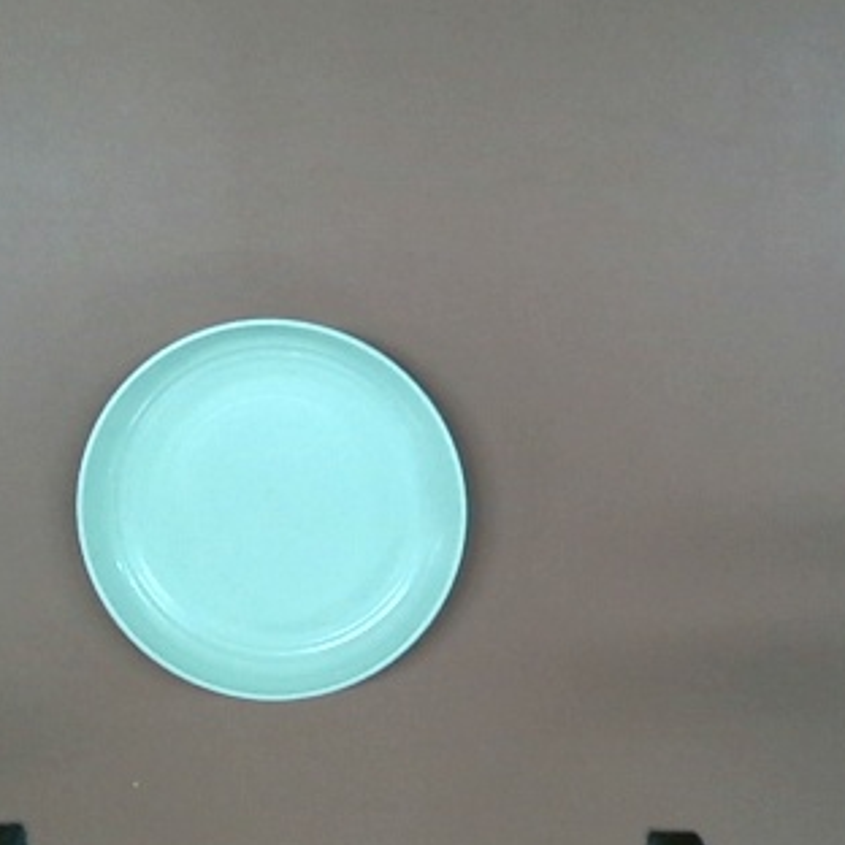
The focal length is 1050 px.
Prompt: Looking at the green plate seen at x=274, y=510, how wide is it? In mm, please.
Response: 197 millimeters

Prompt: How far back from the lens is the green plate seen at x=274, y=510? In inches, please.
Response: 21.9 inches

